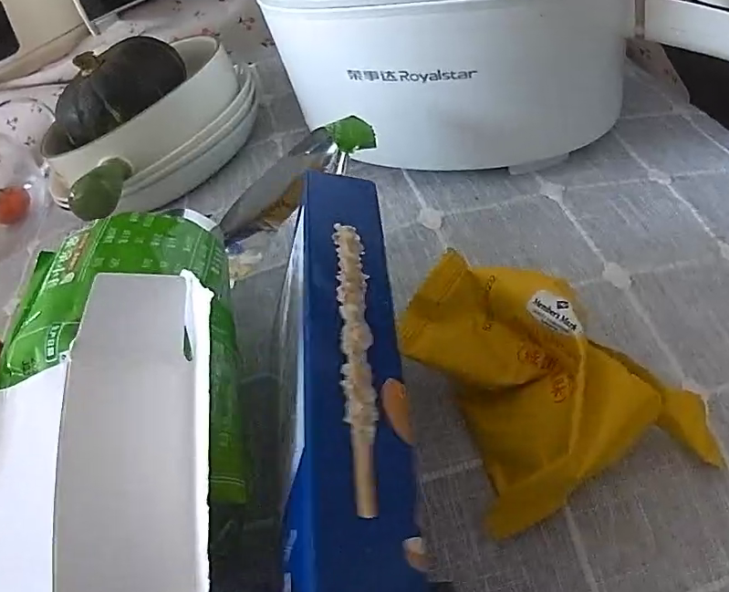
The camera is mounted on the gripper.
Depth to the blue snack box, please. Measure in inches. Don't guess: give skip if it isn't shown.
Roughly 4.6 inches.
Distance from camera to the opened white carton: does it exceed 4 inches? (yes/no)
Don't guess: give skip if it isn't shown.
Yes.
Estimate depth: the crumpled yellow bag seen at (x=551, y=399). Measure in inches. Don't guess: give skip if it isn't shown.
Roughly 7.1 inches.
Which is closer: the spot at pixel (x=453, y=389), the spot at pixel (x=137, y=286)?
The spot at pixel (x=137, y=286).
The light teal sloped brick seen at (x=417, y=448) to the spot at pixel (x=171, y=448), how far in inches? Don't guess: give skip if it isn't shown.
skip
Depth of the green wrapper seen at (x=131, y=260) from the viewer in inches? Don't guess: give skip if it isn't shown.
Roughly 7.9 inches.
